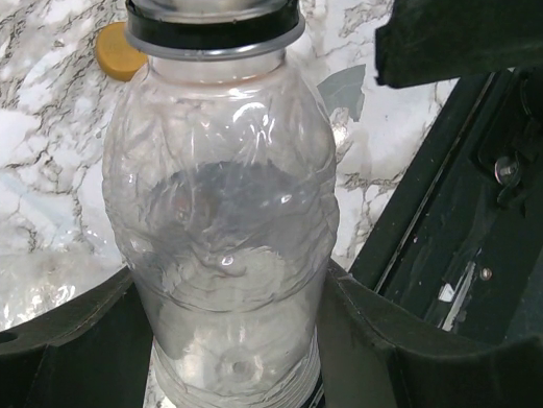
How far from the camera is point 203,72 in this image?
6.7 centimetres

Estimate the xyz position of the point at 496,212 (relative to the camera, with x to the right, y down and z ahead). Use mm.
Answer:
(208, 8, 383)

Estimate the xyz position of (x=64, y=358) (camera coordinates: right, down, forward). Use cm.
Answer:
(-3.7, 2.7, 7.0)

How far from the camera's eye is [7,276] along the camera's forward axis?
252 millimetres

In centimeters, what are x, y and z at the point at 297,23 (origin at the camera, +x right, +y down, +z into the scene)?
(0.4, -3.1, 7.1)

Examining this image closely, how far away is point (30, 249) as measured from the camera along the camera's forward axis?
0.258 meters

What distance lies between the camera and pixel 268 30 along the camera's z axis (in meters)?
0.064

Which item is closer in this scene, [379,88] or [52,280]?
[52,280]

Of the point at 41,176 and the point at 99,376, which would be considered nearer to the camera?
the point at 99,376

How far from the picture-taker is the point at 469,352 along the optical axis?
6.2 cm

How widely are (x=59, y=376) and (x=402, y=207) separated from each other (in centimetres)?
32.6

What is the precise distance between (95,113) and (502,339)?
0.387 m

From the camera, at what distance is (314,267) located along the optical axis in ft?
0.303

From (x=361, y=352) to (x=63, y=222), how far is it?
0.245 m

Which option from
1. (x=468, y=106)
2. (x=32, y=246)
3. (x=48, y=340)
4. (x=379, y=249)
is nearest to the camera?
(x=48, y=340)

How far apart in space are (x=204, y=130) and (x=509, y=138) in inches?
15.79

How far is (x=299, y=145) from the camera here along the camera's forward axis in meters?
0.077

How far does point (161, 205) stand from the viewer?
7.5 cm

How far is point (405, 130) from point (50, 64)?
0.287 meters

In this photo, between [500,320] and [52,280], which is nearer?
[52,280]

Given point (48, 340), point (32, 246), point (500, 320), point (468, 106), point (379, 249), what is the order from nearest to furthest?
point (48, 340)
point (32, 246)
point (379, 249)
point (500, 320)
point (468, 106)

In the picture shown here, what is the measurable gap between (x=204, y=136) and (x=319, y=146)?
0.024 metres

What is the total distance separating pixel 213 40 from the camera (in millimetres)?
62
